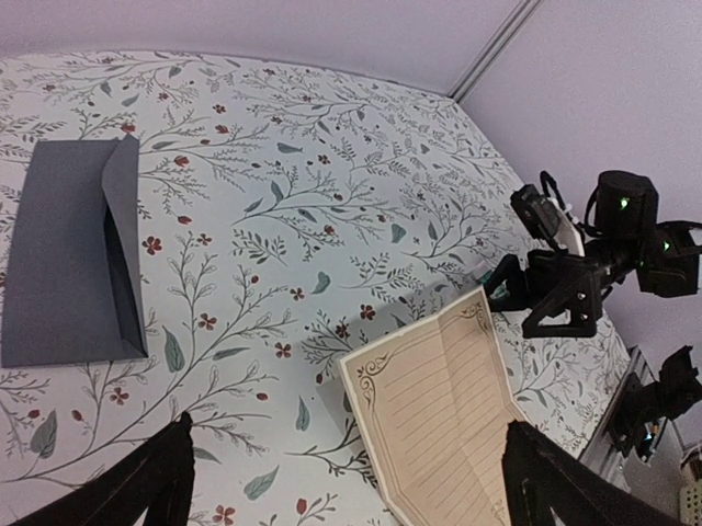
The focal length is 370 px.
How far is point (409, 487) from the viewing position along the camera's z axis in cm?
26.1

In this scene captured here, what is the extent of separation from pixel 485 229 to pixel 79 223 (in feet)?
1.666

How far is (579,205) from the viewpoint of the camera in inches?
26.82

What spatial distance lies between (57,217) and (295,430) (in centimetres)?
25.5

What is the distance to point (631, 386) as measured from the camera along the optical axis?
505mm

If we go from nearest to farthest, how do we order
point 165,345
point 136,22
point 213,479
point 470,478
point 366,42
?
point 213,479 → point 165,345 → point 470,478 → point 136,22 → point 366,42

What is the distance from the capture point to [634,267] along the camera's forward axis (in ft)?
1.107

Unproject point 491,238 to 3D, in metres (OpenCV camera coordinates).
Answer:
(0.214, -0.029, 0.526)

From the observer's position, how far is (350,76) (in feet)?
2.030

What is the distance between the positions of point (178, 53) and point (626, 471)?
2.935ft

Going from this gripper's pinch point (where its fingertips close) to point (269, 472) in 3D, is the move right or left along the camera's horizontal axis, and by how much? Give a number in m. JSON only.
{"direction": "left", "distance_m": 0.054}

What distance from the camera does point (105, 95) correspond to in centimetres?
33.4

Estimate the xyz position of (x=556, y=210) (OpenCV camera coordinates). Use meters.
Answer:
(0.201, -0.045, 0.320)

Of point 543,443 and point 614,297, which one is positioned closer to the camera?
point 543,443

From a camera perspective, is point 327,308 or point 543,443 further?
point 327,308

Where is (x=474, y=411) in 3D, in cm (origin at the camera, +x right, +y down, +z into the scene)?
(12.2, 14.8, 32.5)

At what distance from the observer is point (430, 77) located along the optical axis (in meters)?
0.770

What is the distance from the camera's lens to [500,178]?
2.217ft

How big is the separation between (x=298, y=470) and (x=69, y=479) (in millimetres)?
156

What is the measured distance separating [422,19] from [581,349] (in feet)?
2.140

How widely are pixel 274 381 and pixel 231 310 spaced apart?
0.211 feet

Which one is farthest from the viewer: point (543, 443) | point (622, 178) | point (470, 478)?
point (622, 178)

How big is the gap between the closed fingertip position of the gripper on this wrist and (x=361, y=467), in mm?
193

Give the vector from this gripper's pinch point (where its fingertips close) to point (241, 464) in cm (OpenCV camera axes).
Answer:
(-7.1, 8.7, 12.5)

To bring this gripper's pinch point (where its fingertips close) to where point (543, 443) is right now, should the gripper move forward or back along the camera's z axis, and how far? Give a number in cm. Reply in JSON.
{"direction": "back", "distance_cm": 1.8}

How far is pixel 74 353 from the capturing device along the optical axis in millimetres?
200

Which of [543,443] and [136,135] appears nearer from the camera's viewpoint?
[543,443]
